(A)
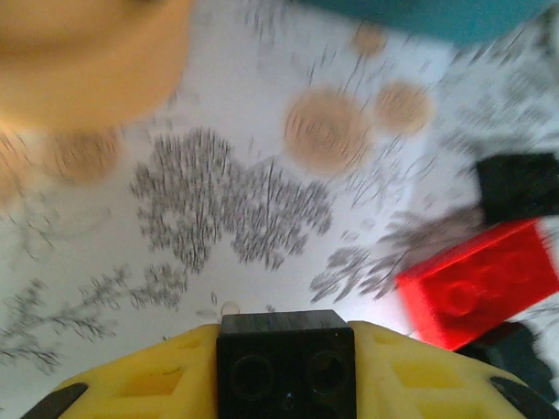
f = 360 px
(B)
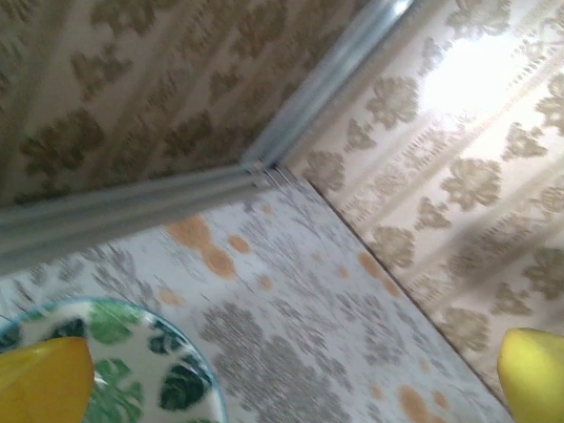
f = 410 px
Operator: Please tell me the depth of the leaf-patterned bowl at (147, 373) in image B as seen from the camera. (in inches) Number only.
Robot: 9.0
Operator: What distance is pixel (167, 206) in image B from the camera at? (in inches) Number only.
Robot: 15.2
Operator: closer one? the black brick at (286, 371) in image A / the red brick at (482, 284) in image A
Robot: black brick
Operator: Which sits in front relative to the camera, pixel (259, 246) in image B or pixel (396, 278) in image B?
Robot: pixel (259, 246) in image B
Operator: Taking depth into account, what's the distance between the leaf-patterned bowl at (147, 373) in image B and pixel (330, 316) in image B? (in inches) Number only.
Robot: 8.9
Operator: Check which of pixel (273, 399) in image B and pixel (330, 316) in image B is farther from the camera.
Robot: pixel (330, 316) in image B
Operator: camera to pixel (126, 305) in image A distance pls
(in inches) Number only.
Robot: 5.5
